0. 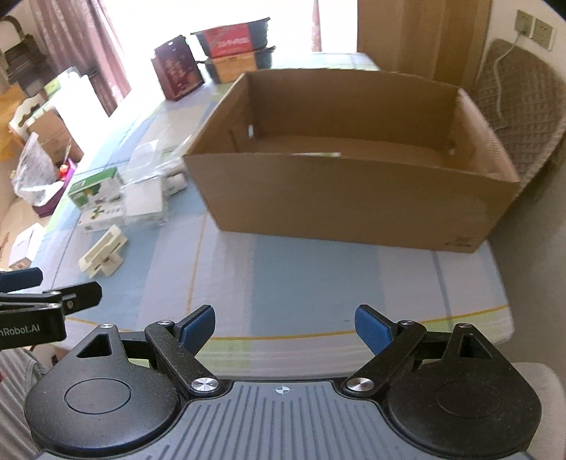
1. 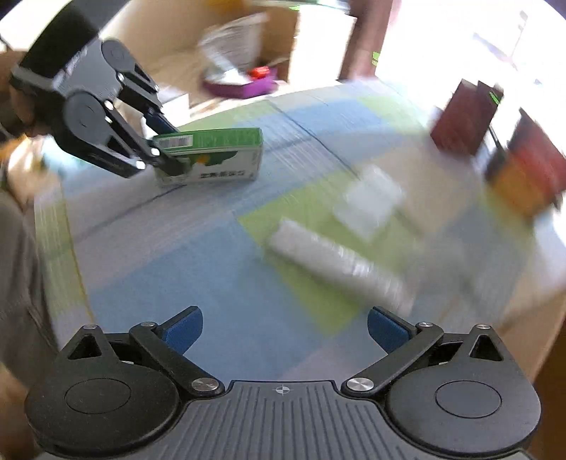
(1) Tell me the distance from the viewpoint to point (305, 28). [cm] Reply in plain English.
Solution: Roughly 81.6cm.
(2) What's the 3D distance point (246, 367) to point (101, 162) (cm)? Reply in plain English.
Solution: Best guess: 18.6cm.
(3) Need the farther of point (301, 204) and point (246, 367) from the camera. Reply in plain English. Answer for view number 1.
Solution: The farther one is point (301, 204).
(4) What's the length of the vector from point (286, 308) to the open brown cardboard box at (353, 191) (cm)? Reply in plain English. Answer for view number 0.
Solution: About 13.9cm apart.
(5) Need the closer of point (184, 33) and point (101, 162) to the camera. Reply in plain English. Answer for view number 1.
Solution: Point (101, 162) is closer.
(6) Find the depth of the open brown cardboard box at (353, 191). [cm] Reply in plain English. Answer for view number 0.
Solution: I'd say 23.8cm.
